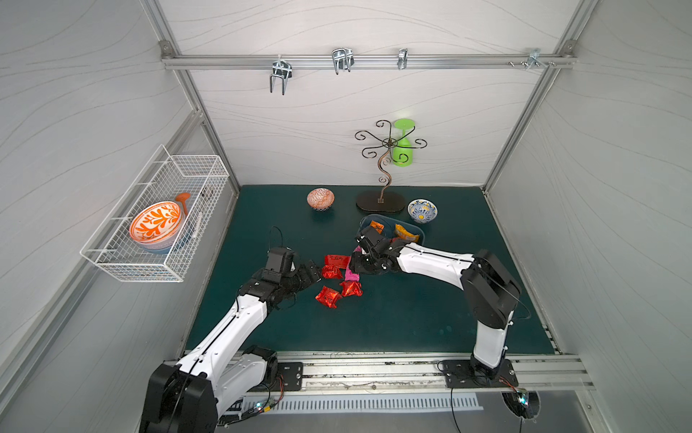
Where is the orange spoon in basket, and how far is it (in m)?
(183, 196), 0.760 m
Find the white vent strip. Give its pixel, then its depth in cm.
(280, 403), 71.6 cm
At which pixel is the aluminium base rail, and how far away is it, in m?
(370, 371), 0.762 m
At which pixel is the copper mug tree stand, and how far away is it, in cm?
(380, 201), 117.1 cm
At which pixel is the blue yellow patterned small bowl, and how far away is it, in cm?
(424, 211), 113.5 cm
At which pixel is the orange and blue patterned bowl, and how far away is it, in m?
(320, 198), 1.177 m
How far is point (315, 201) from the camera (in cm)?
117.5
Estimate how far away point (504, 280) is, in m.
0.512
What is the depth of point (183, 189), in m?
0.795
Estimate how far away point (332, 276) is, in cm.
92.3
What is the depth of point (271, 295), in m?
0.591
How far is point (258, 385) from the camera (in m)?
0.621
